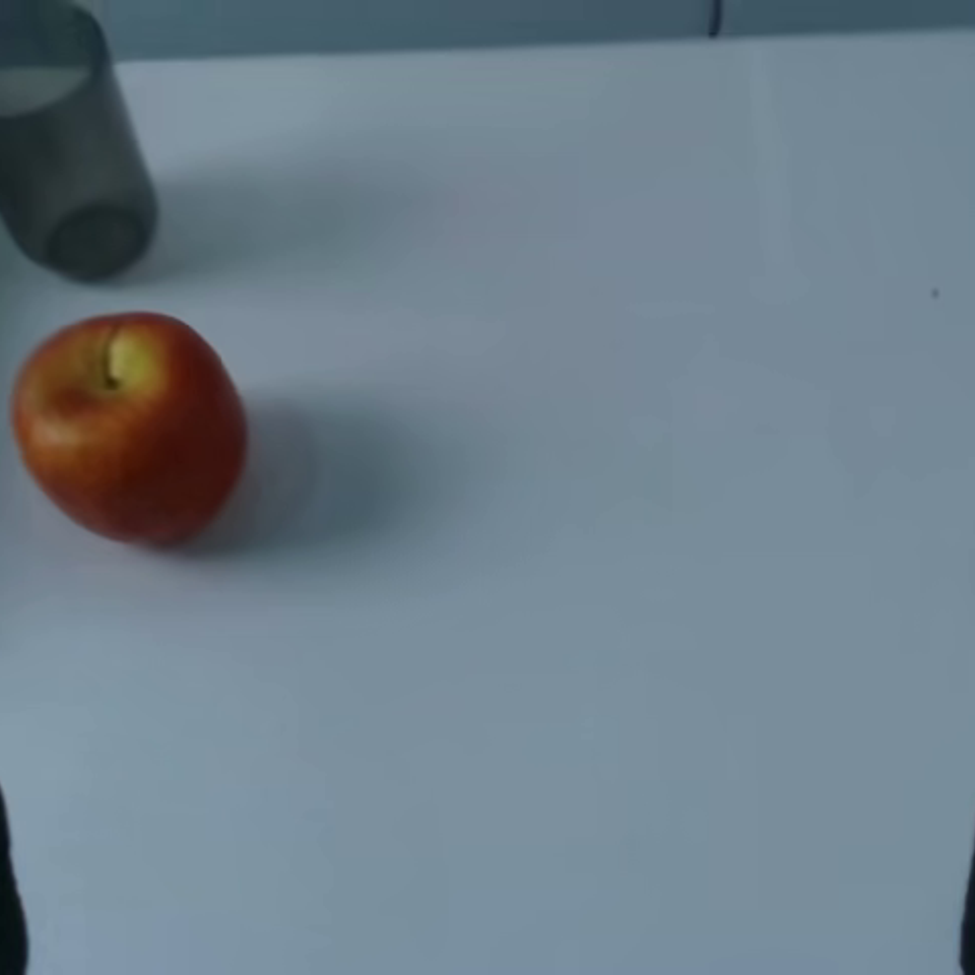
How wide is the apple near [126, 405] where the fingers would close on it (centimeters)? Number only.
7.7
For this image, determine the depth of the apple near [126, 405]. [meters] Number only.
0.409
